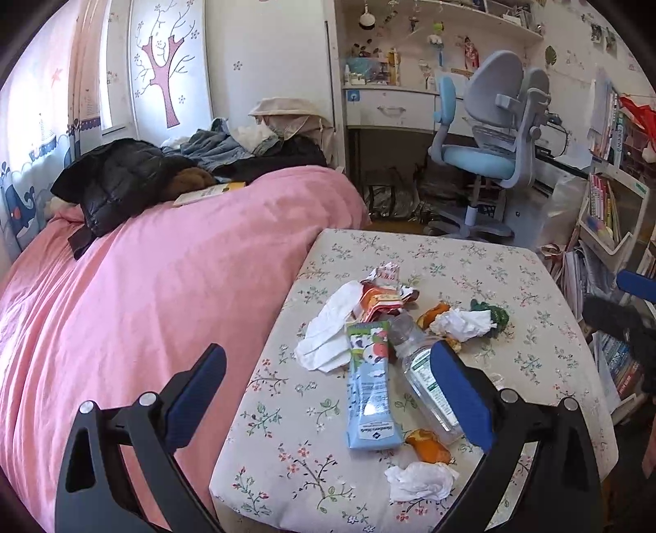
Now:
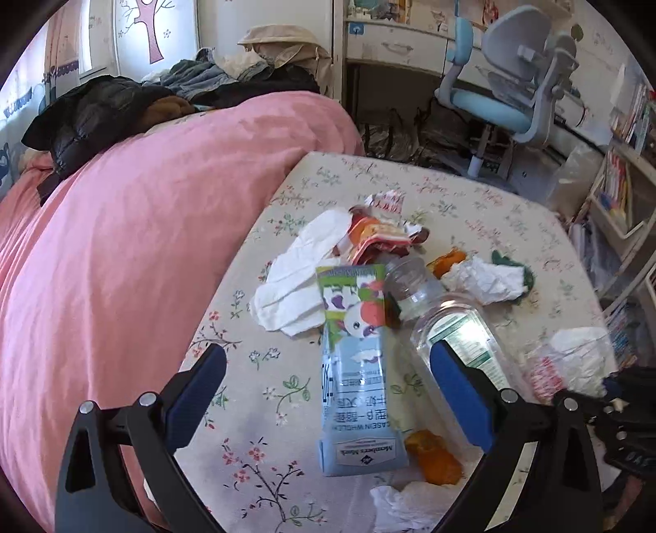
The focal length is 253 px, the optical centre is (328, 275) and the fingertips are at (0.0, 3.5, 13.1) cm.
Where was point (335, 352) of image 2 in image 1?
[357, 371]
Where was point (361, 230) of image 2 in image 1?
[368, 299]
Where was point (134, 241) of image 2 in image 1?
[196, 307]
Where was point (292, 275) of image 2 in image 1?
[323, 332]
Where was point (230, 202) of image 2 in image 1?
[268, 278]
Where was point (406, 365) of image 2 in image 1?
[403, 388]
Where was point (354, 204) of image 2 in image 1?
[363, 277]
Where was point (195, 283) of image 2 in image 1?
[249, 339]
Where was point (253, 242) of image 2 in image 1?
[289, 309]
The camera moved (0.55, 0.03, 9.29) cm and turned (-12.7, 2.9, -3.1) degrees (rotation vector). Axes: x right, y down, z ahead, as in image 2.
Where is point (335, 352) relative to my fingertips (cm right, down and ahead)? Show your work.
Same point in image 1: (357, 371)
Lens distortion: too large to triangulate
Depth ≈ 12.4 cm
Right of the camera = (x − centre x) × depth / focal length = (335 − 328) × 12.4 / 253 = 0.3 cm
Down from the camera = (y − centre y) × depth / focal length = (352 − 275) × 12.4 / 253 = 3.8 cm
From the fingertips = (right, down, depth) − fingertips = (0.3, 3.8, 12.4) − (0.0, 3.5, 13.1) = (0.3, 0.3, -0.7) cm
If I closed now, would that point be between the fingertips? yes
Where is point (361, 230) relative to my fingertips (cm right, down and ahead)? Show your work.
Same point in image 1: (368, 299)
Lens distortion: small
With the camera's turn undone = (368, 299) rotated by (12.7, -2.9, 3.1) degrees = (355, 245)
Shift in y = 245 − 230 = 15 px
Pixels from centre = 245 − 275 = -30 px
Depth = (focal length × move down − pixels from centre × move ahead) / shift = (253 × 0.03 − (-30) × 9.29) / 15 = (7.59 − (-278.7)) / 15 = 286.29 / 15 = 19.1 cm
Right of the camera = (x − centre x) × depth / focal length = (361 − 328) × 19.1 / 253 = 2.5 cm
Down from the camera = (y − centre y) × depth / focal length = (230 − 275) × 19.1 / 253 = -3.4 cm
From the fingertips = (right, down, depth) − fingertips = (2.5, -3.4, 19.1) − (0.0, 3.5, 13.1) = (2.5, -6.9, 6.0) cm
If I closed now, would that point be between the fingertips? no
